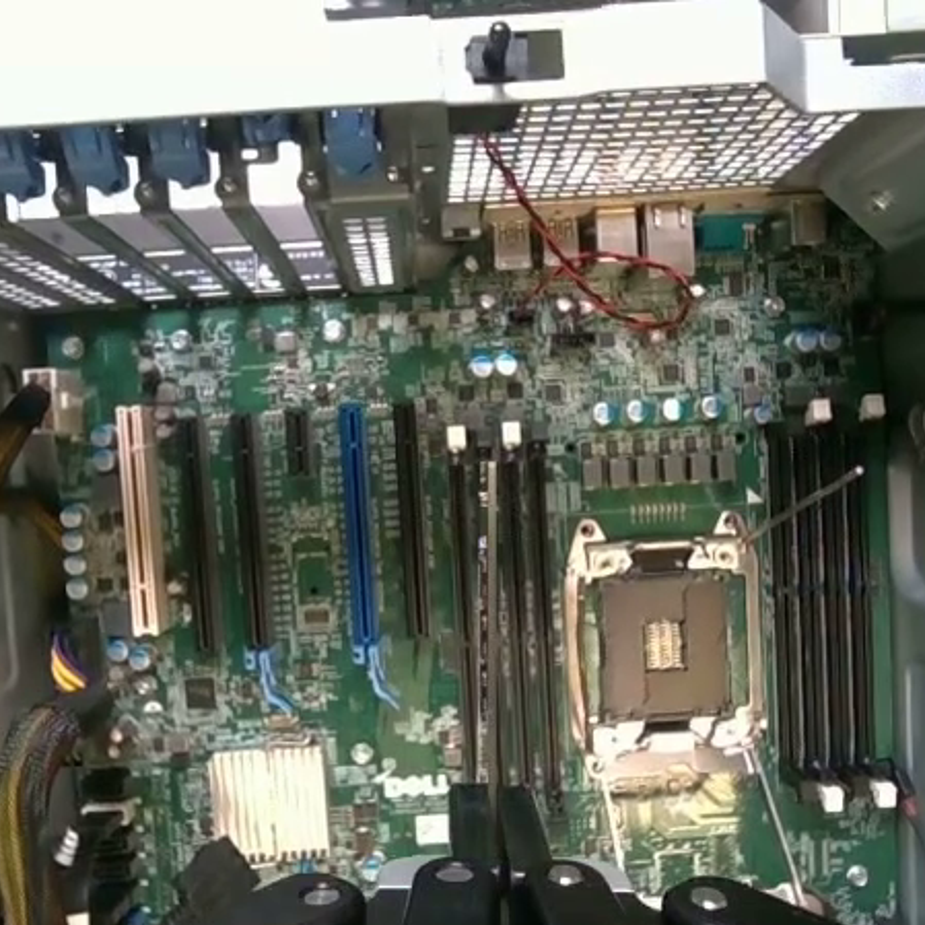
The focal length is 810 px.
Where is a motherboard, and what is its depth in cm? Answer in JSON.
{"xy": [398, 546], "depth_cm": 31.6}
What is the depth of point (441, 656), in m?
0.32
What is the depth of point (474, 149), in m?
0.23
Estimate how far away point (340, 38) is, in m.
0.16
